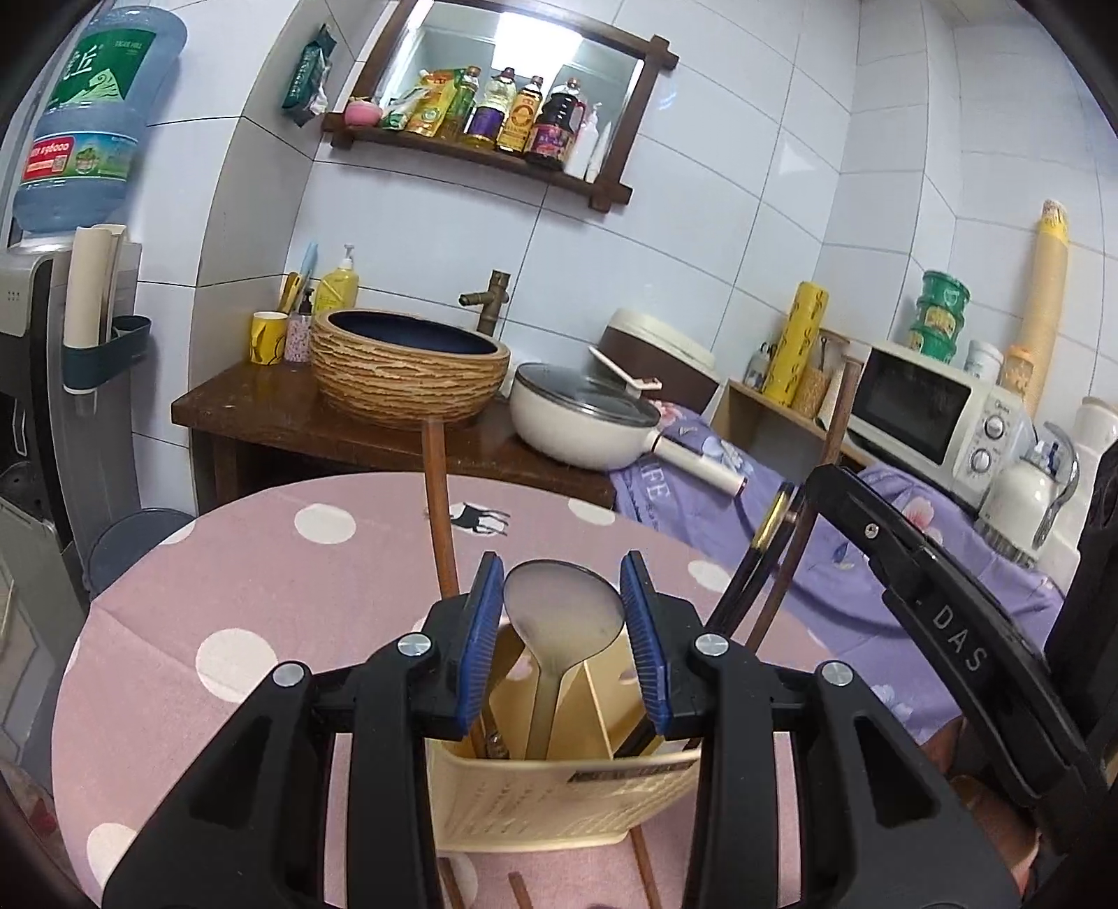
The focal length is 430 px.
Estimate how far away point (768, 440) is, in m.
1.256
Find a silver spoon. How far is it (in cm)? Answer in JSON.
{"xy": [564, 610], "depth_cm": 11.6}
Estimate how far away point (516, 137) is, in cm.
77.0
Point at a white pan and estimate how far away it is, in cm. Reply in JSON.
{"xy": [568, 414], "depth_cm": 69.3}
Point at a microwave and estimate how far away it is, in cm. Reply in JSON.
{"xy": [902, 405], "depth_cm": 74.9}
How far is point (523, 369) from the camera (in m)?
0.780
